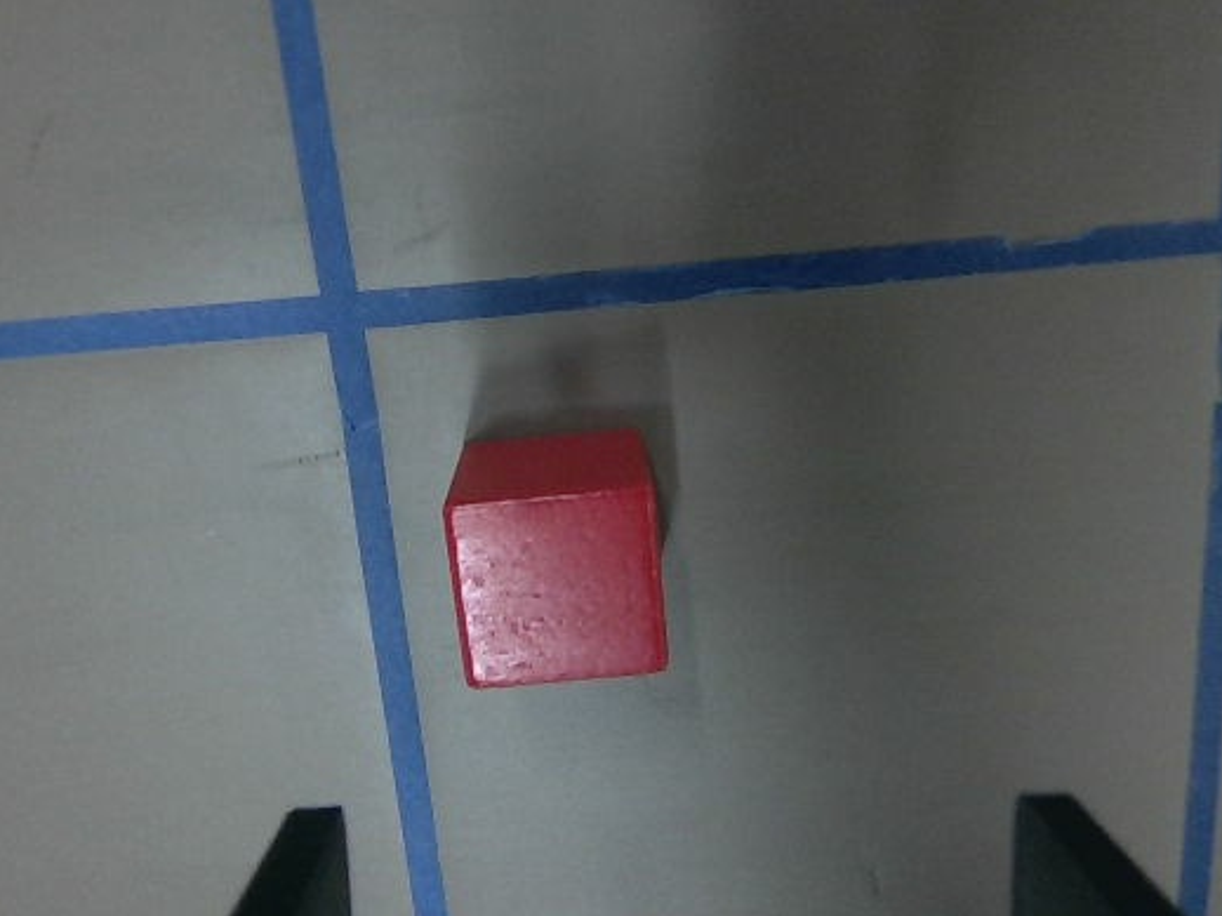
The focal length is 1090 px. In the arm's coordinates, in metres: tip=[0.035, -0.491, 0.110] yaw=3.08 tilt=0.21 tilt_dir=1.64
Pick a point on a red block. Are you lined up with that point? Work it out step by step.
Red block: at (552, 516)
Going straight down, the gripper lands at: (637, 603)
Offset right in the picture ≈ -0.017 m
Offset up in the picture ≈ 0.021 m
Picture right, in the arm's axes = (cos(yaw), sin(yaw)) = (cos(3.08), sin(3.08)) = (-0.998, 0.062)
Picture up, in the arm's axes = (-sin(yaw), cos(yaw)) = (-0.062, -0.998)
Move = offset right * picture right + offset up * picture up = -0.017 * (-0.998, 0.062) + 0.021 * (-0.062, -0.998) = (0.016, -0.022) m
Goal = tip + move = (0.035, -0.491) + (0.016, -0.022) = (0.051, -0.513) m
Length of the move = sqrt(0.016^2 + (-0.022)^2) = 0.027 m
Lined up (within 0.02 m)? 0.027 >= 0.02, so no
